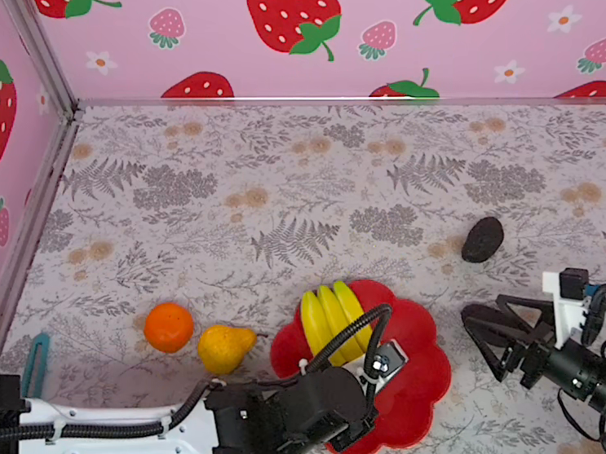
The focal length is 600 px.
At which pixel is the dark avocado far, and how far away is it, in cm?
(484, 238), 99.5 cm
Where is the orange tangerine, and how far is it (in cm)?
(169, 327), 87.1 cm
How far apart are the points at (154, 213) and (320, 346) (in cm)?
41.0
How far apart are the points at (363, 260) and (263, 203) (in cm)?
21.4
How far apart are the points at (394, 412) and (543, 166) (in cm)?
55.7
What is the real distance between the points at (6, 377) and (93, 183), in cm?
68.6
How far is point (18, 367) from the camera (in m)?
0.89
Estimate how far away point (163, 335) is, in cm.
86.5
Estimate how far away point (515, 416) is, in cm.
84.5
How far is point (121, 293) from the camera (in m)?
0.97
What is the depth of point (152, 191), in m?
1.10
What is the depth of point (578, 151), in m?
1.17
